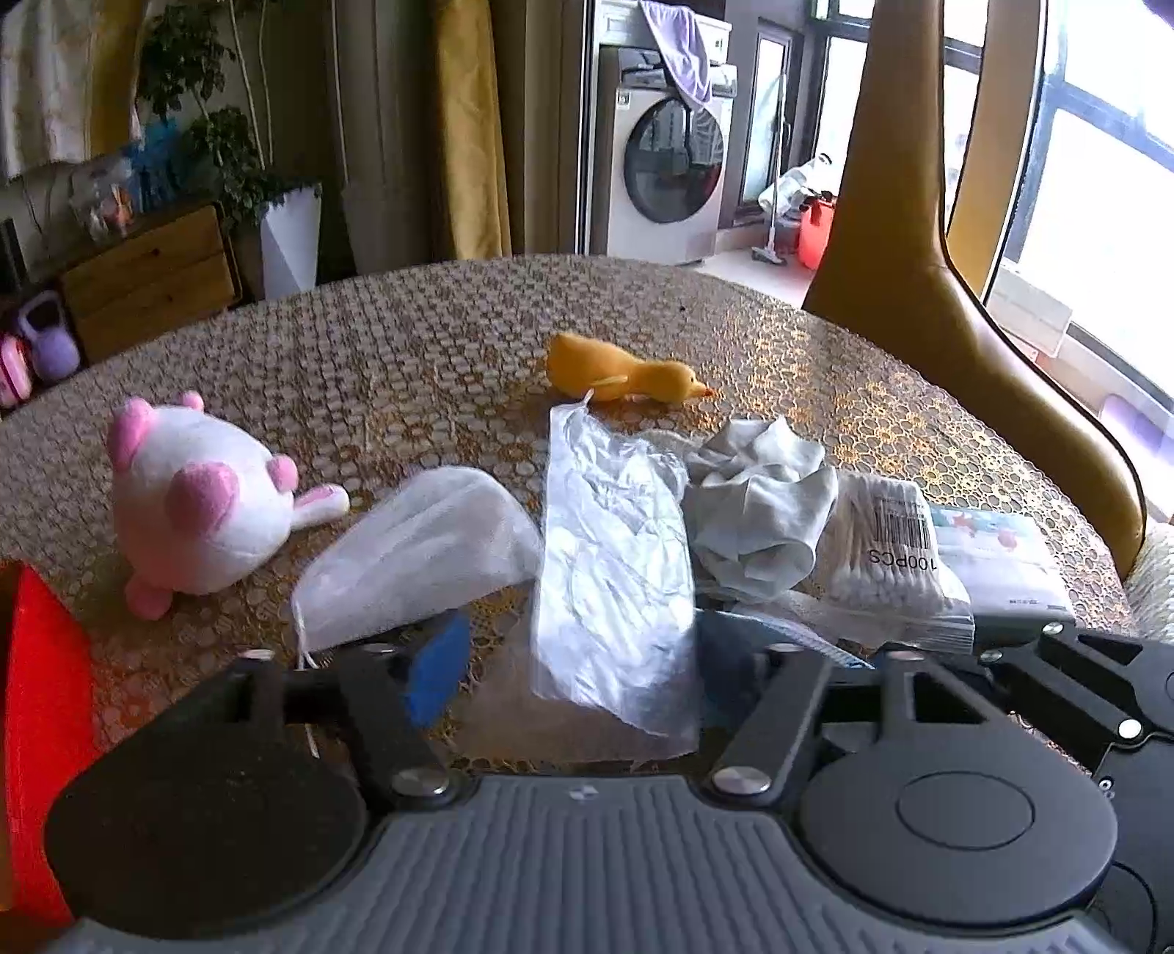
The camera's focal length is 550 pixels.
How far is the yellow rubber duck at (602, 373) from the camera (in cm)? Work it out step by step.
Physical size ≈ 10.3 cm
Edge pixels: (546, 358), (699, 399)
Size in the image = sqrt((699 - 546)^2 + (399 - 358)^2) = 158 px
Depth = focal length * physical size / size in the image = 550 * 10.3 / 158 = 35.9 cm
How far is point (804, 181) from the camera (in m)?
2.047
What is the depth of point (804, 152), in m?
2.111
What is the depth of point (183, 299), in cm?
116.1
